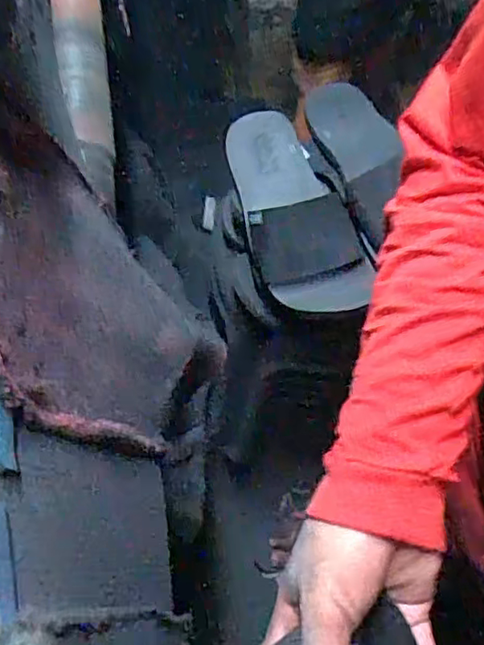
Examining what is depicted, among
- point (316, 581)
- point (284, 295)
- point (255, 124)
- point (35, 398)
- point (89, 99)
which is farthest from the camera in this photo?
point (255, 124)

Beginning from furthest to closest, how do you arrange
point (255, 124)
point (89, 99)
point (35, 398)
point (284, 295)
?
point (255, 124), point (284, 295), point (89, 99), point (35, 398)

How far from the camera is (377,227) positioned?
2.096ft

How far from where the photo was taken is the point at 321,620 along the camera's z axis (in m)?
0.297

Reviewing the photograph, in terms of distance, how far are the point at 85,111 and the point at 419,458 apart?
0.967 ft

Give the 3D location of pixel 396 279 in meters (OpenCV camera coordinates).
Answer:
(0.089, -0.025, 0.350)

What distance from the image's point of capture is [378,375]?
12.99 inches

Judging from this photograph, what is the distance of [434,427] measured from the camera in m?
0.323

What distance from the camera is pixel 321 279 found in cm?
64.0

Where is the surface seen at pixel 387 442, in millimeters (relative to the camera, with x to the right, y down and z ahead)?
(75, 62, 316)

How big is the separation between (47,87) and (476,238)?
27.3 cm

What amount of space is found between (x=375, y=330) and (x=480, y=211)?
8.7 cm

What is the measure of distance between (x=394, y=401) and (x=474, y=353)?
52mm

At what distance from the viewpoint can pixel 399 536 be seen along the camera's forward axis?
0.305 metres

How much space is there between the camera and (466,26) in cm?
32.5

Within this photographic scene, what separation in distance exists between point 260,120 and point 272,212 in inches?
5.69

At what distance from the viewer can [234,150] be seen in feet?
2.285

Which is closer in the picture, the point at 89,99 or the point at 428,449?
the point at 428,449

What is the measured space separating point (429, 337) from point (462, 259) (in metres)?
0.047

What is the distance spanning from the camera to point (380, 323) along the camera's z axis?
1.148ft

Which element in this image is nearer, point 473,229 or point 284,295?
point 473,229

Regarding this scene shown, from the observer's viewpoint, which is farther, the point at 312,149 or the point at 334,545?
the point at 312,149

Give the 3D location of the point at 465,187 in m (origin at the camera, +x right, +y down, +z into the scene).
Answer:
(0.124, -0.075, 0.336)
